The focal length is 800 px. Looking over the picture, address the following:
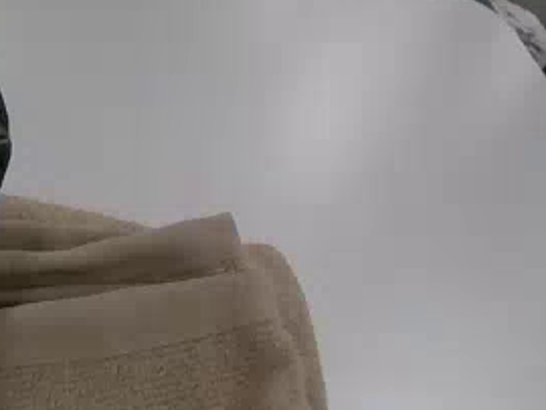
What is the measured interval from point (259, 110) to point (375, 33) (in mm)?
232

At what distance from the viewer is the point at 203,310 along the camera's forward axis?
23.8 centimetres

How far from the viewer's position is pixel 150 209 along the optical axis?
1.170ft

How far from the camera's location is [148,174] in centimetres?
37.5

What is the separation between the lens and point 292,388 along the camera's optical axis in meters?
0.229

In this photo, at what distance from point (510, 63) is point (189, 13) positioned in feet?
1.261

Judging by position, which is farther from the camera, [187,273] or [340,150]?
[340,150]

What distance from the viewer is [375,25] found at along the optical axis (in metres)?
0.674

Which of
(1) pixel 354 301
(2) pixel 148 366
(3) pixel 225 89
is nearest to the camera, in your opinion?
(2) pixel 148 366

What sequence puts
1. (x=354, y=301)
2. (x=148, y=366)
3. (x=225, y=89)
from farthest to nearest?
(x=225, y=89) → (x=354, y=301) → (x=148, y=366)

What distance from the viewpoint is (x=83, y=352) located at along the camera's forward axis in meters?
0.226

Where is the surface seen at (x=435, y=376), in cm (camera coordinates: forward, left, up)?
(36.3, -7.2, -7.6)

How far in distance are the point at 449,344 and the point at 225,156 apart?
0.476 ft

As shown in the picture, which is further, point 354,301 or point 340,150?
point 340,150

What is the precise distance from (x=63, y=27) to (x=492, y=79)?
0.419 m

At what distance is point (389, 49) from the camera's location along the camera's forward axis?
647 mm

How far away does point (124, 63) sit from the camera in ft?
1.430

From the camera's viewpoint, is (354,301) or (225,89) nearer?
(354,301)

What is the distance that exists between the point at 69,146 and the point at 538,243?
0.996ft

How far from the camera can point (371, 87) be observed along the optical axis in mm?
568

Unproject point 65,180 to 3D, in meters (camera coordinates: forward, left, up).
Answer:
(0.343, 0.089, 0.011)

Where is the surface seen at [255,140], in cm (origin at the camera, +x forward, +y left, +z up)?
(44.1, 1.0, 3.6)
